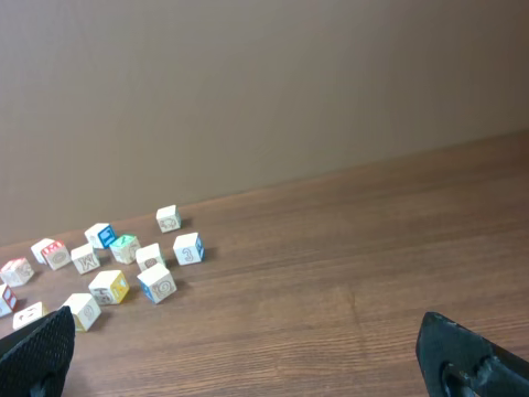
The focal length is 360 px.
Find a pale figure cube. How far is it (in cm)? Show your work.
Position in the image: (154, 277)
Opposite edges: (149, 268), (165, 297)
Size in the image = √((165 − 149)² + (297 − 268)²) = 33 px
Real size ≈ 3.8 cm
Distance from the camera = focal length × real size / size in the image = 360 × 3.8 / 33 = 41.5 cm
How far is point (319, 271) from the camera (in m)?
0.39
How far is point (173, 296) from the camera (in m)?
0.42
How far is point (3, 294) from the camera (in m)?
0.47
